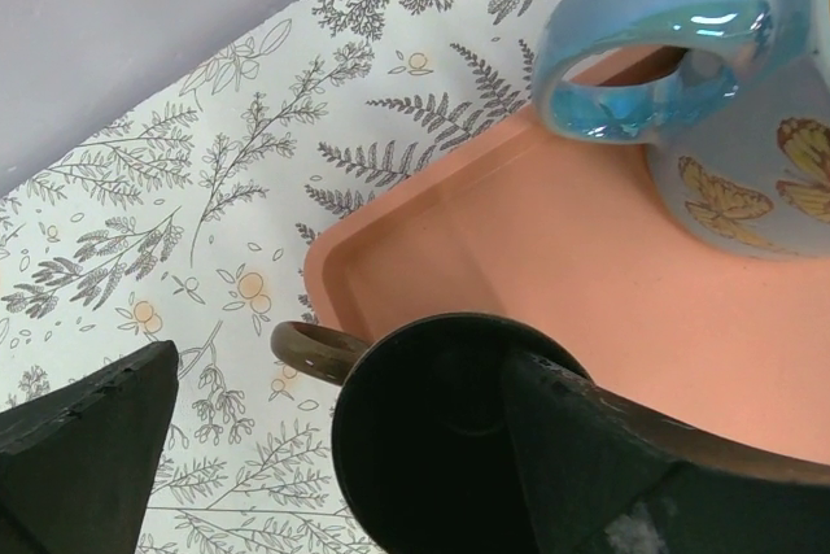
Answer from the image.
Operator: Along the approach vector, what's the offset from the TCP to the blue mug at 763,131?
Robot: 0.023 m
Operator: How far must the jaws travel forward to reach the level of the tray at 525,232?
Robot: 0.073 m
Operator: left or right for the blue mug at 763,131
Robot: right
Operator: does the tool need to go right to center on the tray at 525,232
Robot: yes
